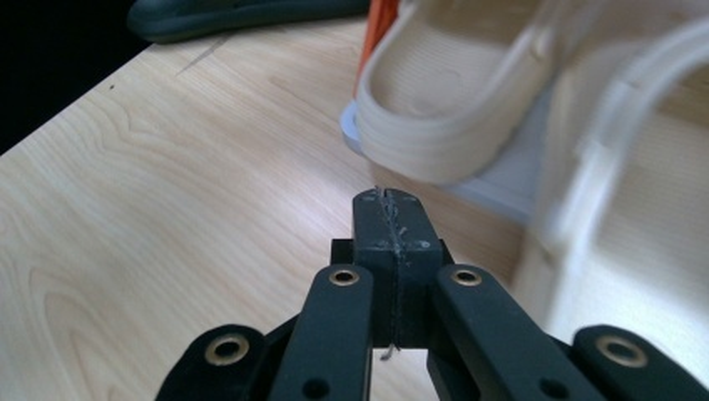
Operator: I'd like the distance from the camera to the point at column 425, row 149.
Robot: 18.3 cm.
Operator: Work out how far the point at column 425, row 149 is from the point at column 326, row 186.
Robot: 8.1 cm.
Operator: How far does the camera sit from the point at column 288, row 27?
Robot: 34.6 cm.
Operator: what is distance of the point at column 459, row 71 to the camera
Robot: 21.6 cm.
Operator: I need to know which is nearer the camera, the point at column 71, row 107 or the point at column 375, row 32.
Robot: The point at column 375, row 32.
